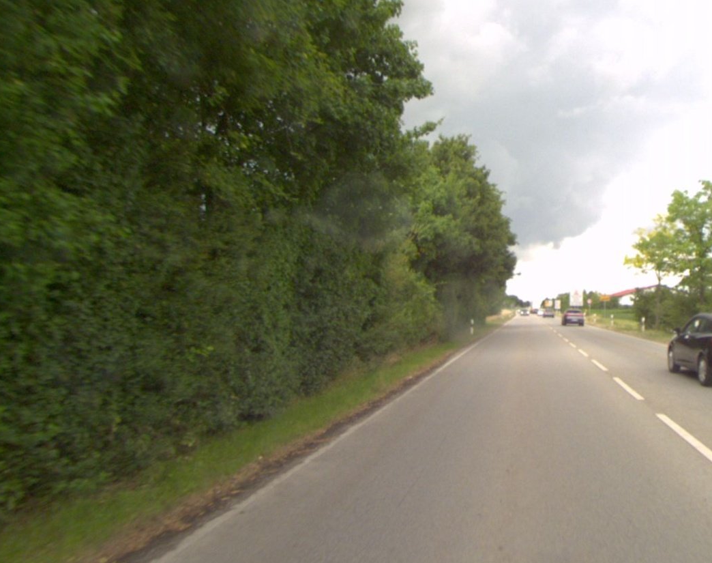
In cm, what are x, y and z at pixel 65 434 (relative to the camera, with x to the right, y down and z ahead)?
(-228, 131, 607)

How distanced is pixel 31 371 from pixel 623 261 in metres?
33.9

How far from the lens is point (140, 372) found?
6558mm

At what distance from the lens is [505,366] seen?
16.7 meters

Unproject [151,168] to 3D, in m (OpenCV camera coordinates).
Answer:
(-1.90, -1.13, 7.23)

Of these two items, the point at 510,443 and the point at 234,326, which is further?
the point at 234,326

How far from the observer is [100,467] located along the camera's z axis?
633 centimetres

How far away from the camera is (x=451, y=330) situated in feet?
103

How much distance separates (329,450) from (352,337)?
5435mm

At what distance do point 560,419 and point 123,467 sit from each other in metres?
5.37

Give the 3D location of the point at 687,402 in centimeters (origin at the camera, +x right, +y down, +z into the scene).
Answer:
(547, 199, 918)

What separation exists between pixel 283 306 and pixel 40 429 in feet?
15.1

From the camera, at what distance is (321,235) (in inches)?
460

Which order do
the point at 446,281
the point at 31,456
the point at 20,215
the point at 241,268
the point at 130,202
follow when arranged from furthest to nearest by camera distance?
the point at 446,281
the point at 241,268
the point at 130,202
the point at 31,456
the point at 20,215

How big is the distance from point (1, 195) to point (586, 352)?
18.3 meters

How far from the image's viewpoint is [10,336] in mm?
5186

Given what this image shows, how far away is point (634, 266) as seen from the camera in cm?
3440

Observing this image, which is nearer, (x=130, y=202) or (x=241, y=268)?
(x=130, y=202)

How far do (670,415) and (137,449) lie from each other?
21.7 feet

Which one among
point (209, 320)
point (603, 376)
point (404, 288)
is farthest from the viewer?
point (404, 288)

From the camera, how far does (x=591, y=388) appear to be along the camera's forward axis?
11.3m

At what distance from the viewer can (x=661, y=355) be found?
58.9 feet

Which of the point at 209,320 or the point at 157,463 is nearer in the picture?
the point at 157,463
